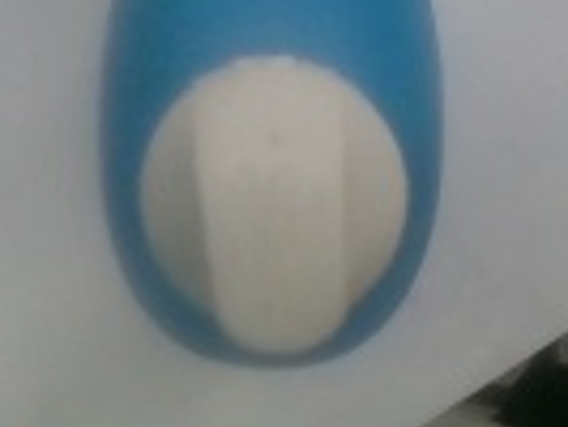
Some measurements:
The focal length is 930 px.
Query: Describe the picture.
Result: A blurry close-up shows the rounded end of a blue object with a round white part that has a broad raised band across it, against a pale surface.
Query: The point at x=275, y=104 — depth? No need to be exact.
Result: 106 millimeters
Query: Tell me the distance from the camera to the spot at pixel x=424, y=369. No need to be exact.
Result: 319 millimeters
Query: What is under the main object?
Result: A pale, whitish surface
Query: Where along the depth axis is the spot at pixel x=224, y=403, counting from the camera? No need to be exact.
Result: 320 millimeters
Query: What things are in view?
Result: A blue object with a round white part, a pale surface, and a dark patch in the bottom-right corner.
